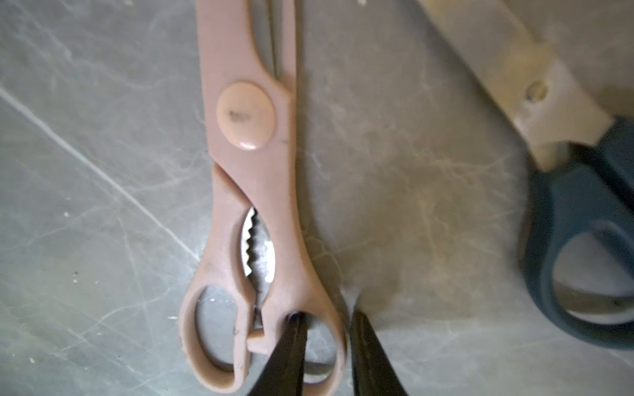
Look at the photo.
Input: Work out how far the long pale-pink plastic scissors near (247, 116) is from the spot at (383, 310). Roughly is fine.
Output: 8 centimetres.
Input: Nearer to camera: the long pale-pink plastic scissors near (247, 116), or the spot at (181, 329)?
Output: The long pale-pink plastic scissors near (247, 116).
Input: Tell me how far into the scene the spot at (141, 119) sits, measured from the camera. Roughly is fine.
Output: 7 centimetres.
Input: how far apart the spot at (141, 119) and the spot at (579, 247)
Roughly is fine.
Output: 15 centimetres.
Input: Find the distance between the spot at (546, 162) and the camera. Roughly is fine.
Output: 6 centimetres.
Input: how much further is the spot at (158, 298) than the spot at (579, 247) from the cam
Roughly is fine.
Output: 3 centimetres.
Input: The spot at (383, 310) is how far from the camera? Roughly is fine.
Output: 9 centimetres.
